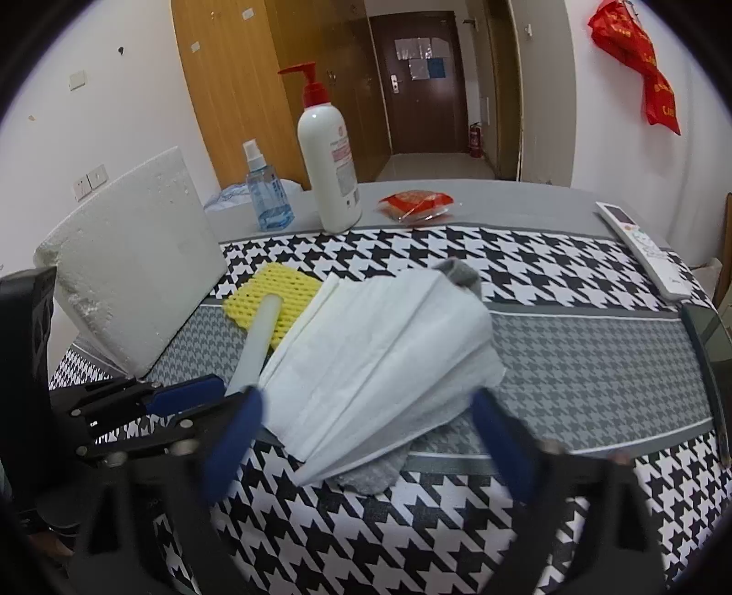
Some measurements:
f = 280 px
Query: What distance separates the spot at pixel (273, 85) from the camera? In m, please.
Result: 0.945
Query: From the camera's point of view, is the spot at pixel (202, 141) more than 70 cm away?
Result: Yes.
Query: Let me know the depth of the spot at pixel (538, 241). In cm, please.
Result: 24.3
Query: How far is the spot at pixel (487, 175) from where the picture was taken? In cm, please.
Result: 239.1
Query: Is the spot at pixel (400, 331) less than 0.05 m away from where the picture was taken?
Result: No.
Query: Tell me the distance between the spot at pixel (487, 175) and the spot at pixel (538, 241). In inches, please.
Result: 106.9
